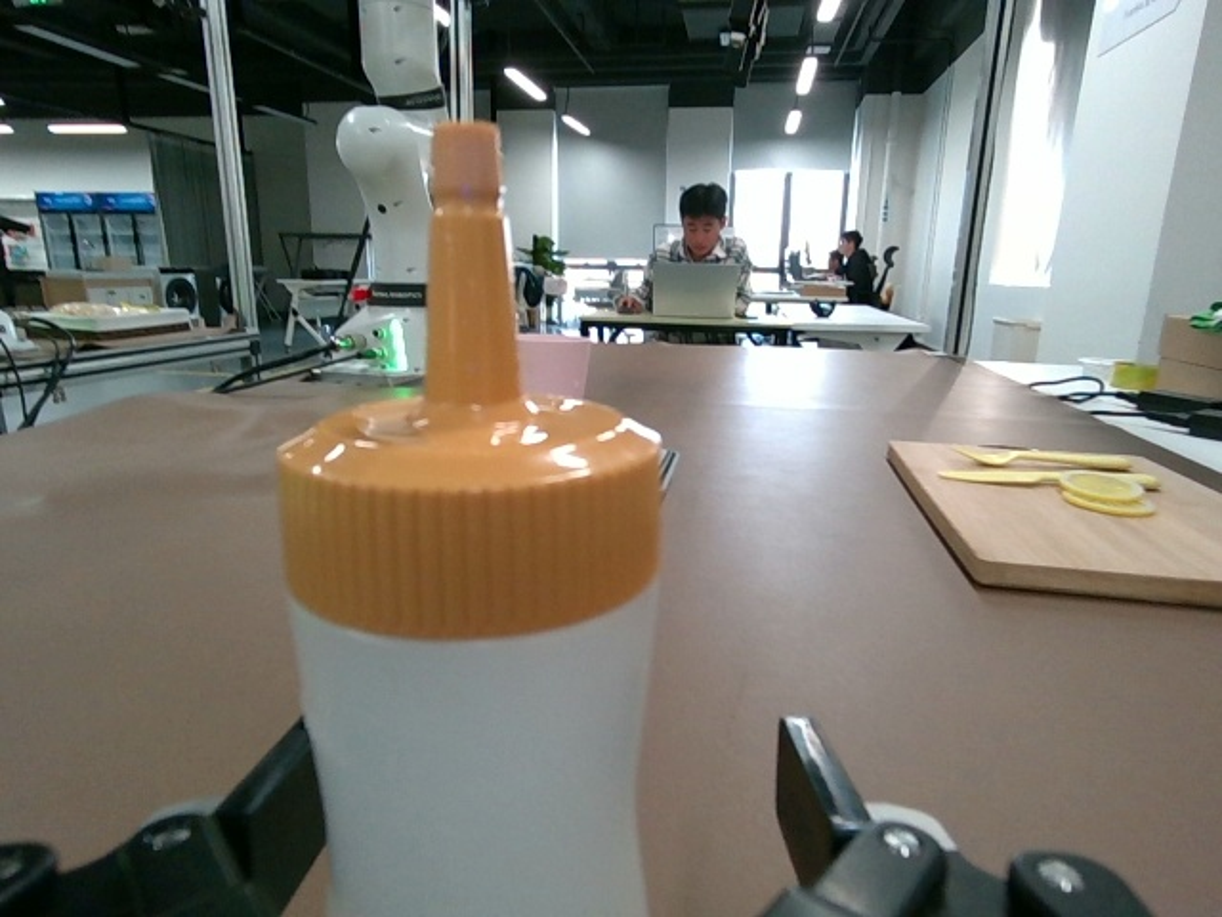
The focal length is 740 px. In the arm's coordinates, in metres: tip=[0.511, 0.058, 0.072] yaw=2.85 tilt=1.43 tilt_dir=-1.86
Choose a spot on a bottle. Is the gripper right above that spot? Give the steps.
Bottle: pixel (472, 663)
Where the gripper would land: below the image
Gap right in the image ~ -0.010 m
Gap up in the image ~ -0.054 m, ignoring height (the point only appears above the landing spot because of the viewpoint)
Image right, in the arm's axes = (cos(yaw), sin(yaw)) = (cos(2.85), sin(2.85)) = (-0.958, 0.287)
Image up, in the arm's axes = (-sin(yaw), cos(yaw)) = (-0.287, -0.958)
Move = gap right * image right + gap up * image up = -0.010 * (-0.958, 0.287) + (-0.054) * (-0.287, -0.958) = (0.025, 0.049) m
Goal = tip + move = (0.511, 0.058) + (0.025, 0.049) = (0.536, 0.107) m
Length of the move = sqrt(0.025**2 + 0.049**2) = 0.055 m
Lined up (within 0.02 m)? 0.055 >= 0.02, so no
